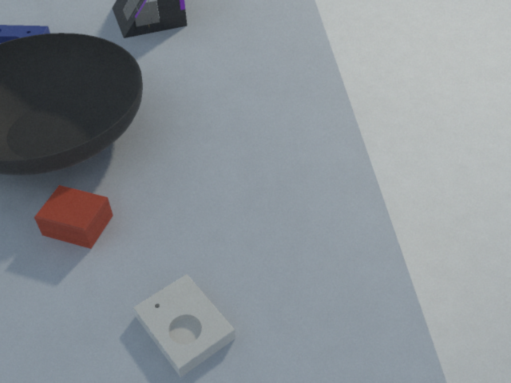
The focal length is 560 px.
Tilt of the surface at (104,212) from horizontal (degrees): 90
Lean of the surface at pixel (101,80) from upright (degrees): 56
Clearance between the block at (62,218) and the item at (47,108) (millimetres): 17
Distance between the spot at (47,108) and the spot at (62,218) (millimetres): 218
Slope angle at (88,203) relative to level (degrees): 0
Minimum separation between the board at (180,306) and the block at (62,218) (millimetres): 91
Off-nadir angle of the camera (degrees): 43
